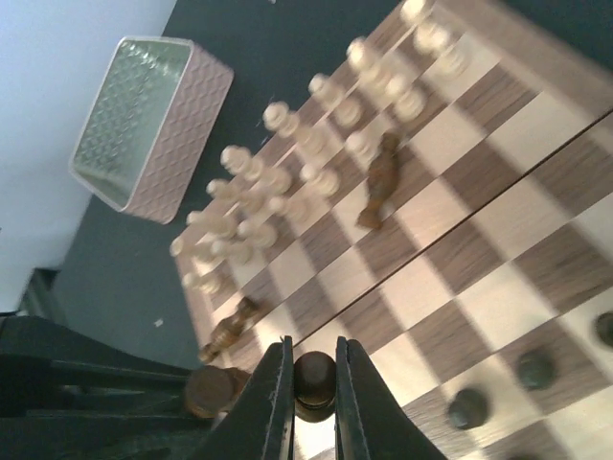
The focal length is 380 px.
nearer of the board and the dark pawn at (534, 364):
dark pawn
